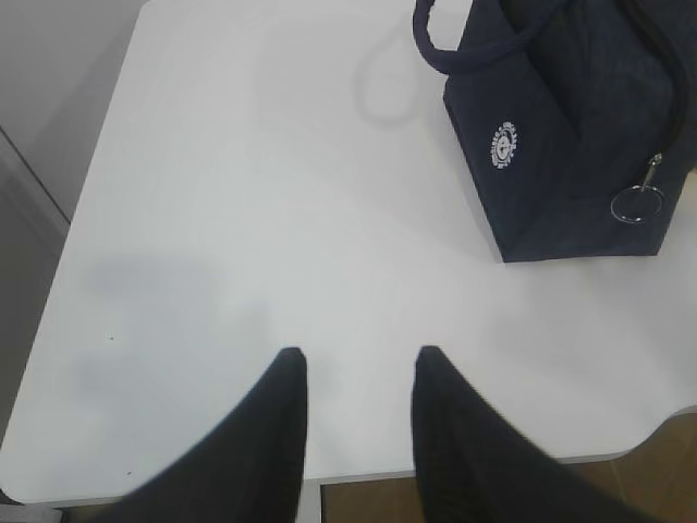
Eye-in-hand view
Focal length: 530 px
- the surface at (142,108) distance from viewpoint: 0.561 m.
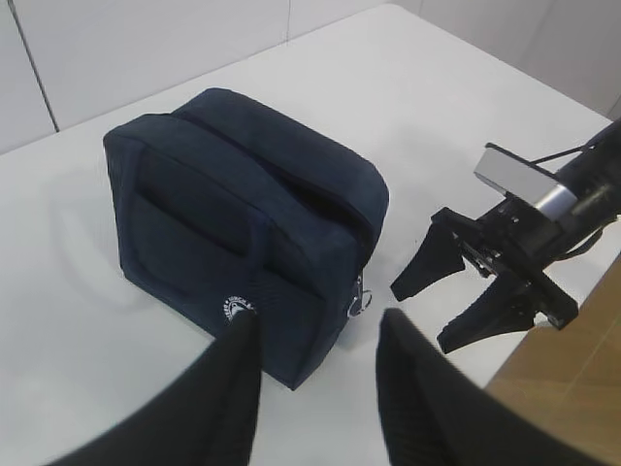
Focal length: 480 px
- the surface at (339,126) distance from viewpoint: 0.690 m.
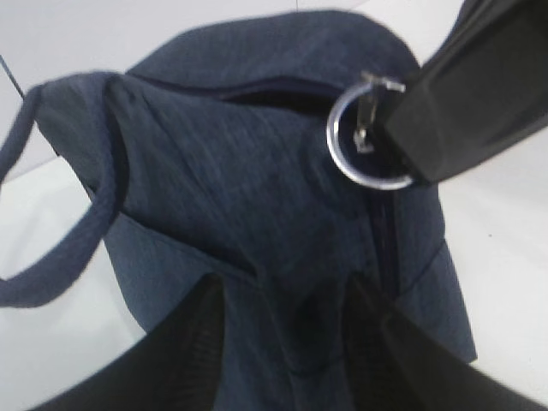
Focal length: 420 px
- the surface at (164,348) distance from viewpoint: 0.079 m.
